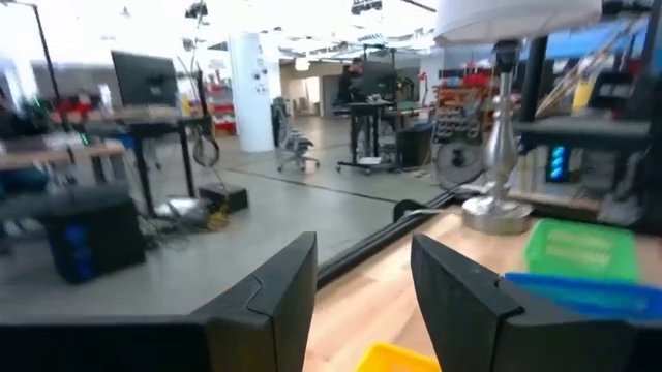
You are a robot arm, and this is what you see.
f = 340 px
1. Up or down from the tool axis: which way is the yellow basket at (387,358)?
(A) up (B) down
B
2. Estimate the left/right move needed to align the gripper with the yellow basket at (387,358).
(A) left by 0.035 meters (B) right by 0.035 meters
B
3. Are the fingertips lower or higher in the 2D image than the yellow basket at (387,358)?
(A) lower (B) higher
B
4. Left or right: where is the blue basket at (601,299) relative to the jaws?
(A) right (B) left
A
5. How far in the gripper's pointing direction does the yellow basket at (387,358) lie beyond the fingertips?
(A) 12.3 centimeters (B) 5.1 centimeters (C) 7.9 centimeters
A
